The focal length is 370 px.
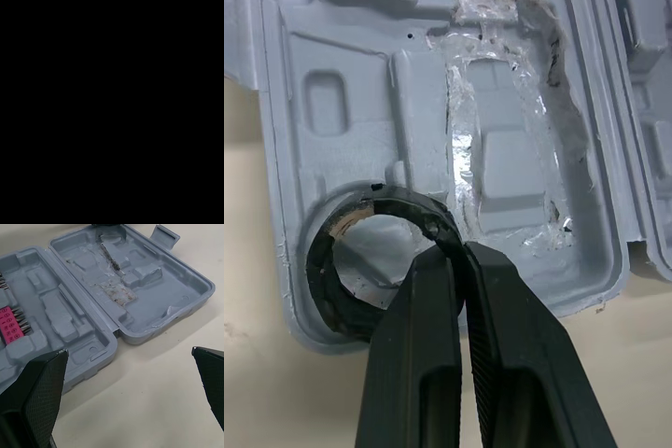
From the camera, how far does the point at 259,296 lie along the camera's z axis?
0.401 feet

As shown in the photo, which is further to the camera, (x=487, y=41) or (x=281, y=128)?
(x=487, y=41)

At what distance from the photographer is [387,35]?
0.443 ft

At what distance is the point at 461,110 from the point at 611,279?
3.32 inches

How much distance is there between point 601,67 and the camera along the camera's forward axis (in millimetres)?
149

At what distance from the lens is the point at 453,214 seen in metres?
0.14

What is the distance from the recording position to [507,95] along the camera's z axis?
0.484 ft

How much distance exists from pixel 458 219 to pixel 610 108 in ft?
0.25

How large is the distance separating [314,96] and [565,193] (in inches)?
4.03

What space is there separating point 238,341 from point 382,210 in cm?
7.7

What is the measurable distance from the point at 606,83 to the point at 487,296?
0.12m

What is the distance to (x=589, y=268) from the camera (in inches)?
5.64

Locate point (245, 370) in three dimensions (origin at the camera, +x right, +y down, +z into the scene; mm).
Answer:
(-69, 50, 120)

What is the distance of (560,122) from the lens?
15.1 cm

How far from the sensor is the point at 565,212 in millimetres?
149

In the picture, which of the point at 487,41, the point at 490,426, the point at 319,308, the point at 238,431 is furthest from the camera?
the point at 487,41

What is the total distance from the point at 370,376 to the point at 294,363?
80 millimetres

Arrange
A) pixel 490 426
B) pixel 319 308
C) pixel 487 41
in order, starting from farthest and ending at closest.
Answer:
pixel 487 41
pixel 319 308
pixel 490 426

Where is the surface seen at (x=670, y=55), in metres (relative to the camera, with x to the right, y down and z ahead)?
(0.101, -0.076, 0.169)

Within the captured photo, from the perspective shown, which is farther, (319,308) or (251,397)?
(251,397)

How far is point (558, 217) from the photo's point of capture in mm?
148

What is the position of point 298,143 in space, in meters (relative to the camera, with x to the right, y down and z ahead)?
(-0.051, -0.027, 0.121)
